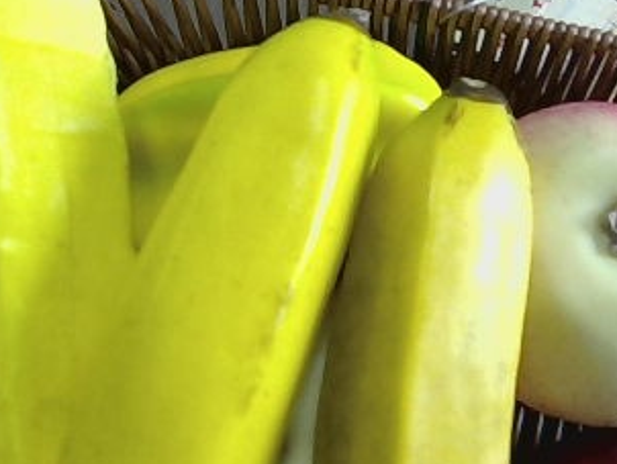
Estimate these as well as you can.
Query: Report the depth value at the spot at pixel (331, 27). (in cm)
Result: 20.9 centimeters
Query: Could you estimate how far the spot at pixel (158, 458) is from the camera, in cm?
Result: 18.0 centimeters
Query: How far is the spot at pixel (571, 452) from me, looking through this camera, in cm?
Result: 23.6 centimeters
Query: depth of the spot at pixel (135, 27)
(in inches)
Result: 11.0 inches
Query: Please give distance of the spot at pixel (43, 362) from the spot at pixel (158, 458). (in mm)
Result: 40 millimeters
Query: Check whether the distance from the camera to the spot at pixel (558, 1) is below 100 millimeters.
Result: nope
